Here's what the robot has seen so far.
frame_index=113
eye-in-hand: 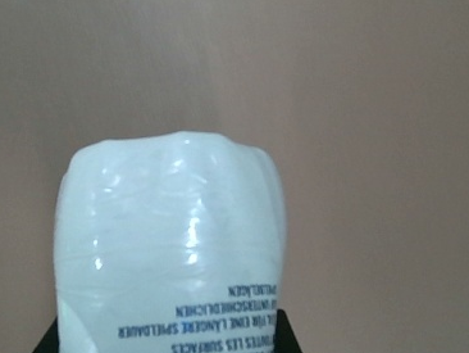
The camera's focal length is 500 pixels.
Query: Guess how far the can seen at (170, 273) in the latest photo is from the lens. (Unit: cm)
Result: Somewhere near 12.2cm.
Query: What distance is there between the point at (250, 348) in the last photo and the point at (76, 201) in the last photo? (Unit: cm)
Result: Somewhere around 5.7cm.
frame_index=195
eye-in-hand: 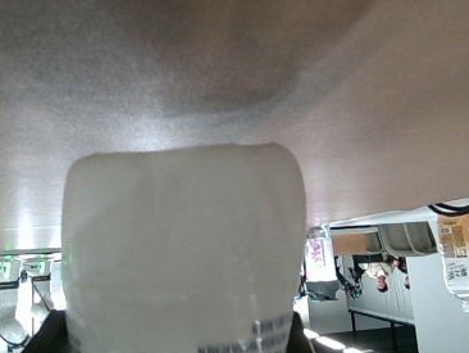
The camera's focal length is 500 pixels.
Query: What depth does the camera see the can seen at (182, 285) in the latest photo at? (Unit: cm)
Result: Somewhere near 12.5cm.
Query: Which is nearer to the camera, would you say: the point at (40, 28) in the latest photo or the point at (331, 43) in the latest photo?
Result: The point at (40, 28) in the latest photo is nearer the lens.
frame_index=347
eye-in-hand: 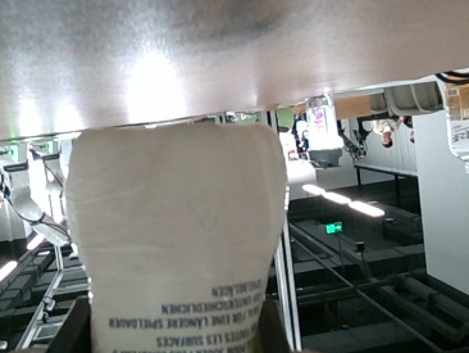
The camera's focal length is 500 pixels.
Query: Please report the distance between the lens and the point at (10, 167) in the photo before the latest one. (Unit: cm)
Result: Roughly 22.1cm from the viewpoint.
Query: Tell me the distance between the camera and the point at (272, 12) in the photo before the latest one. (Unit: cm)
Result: Roughly 9.7cm.
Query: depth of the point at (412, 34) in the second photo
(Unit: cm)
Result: Approximately 11.4cm.
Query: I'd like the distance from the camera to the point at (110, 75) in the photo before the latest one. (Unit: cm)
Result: Roughly 12.1cm.
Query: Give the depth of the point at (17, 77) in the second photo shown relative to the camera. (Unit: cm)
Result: Estimated at 11.7cm.
